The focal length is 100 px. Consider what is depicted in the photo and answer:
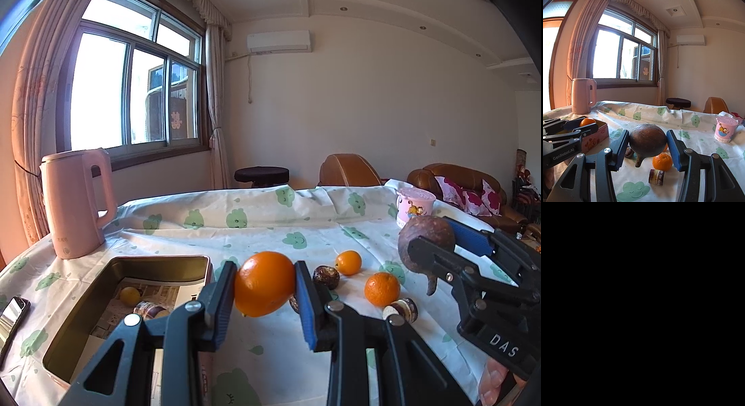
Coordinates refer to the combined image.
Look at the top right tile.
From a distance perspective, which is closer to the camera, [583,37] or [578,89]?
[578,89]

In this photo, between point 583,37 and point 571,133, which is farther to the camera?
point 583,37

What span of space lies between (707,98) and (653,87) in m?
1.43

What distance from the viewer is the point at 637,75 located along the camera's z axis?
2.00 m

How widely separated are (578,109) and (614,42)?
1461 millimetres

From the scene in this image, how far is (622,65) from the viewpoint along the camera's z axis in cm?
168.8

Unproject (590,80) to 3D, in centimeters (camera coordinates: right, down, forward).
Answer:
(-31.6, -12.8, 48.9)

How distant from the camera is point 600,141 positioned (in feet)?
0.87

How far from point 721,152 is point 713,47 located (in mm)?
2654

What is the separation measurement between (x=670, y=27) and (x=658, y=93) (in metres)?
2.13

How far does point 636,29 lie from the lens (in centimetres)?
180.7

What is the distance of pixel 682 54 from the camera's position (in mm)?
2265

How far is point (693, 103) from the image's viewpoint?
225.1 cm

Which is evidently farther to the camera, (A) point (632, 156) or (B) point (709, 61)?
(B) point (709, 61)

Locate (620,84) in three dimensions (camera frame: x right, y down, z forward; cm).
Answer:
(-39.8, -27.8, 159.2)

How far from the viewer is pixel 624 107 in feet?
1.73

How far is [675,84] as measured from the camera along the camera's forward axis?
2.51 metres
